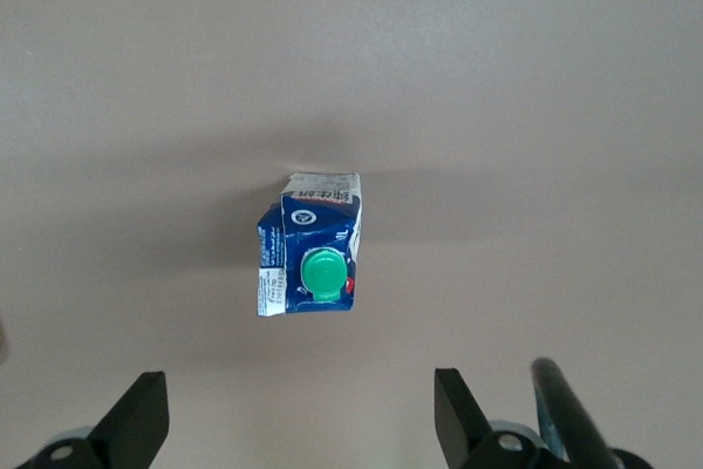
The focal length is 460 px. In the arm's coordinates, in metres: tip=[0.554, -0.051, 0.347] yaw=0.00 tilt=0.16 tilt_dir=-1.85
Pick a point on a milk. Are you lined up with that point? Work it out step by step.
Milk: at (312, 263)
Spot straight below the gripper: (322, 238)
Offset right in the picture: about -0.006 m
Offset up in the picture: about -0.014 m
Picture right, in the arm's axes = (cos(yaw), sin(yaw)) = (cos(0.00), sin(0.00)) = (1.000, 0.000)
Picture up, in the arm's axes = (-sin(yaw), cos(yaw)) = (0.000, 1.000)
Move = offset right * picture right + offset up * picture up = -0.006 * (1.000, 0.000) + (-0.014) * (0.000, 1.000) = (-0.006, -0.014) m
Target = tip + move = (0.554, -0.051) + (-0.006, -0.014) = (0.548, -0.065) m
Distance to move = sqrt((-0.006)^2 + (-0.014)^2) = 0.015 m
Lined up (within 0.02 m)? 0.015 < 0.02, so yes
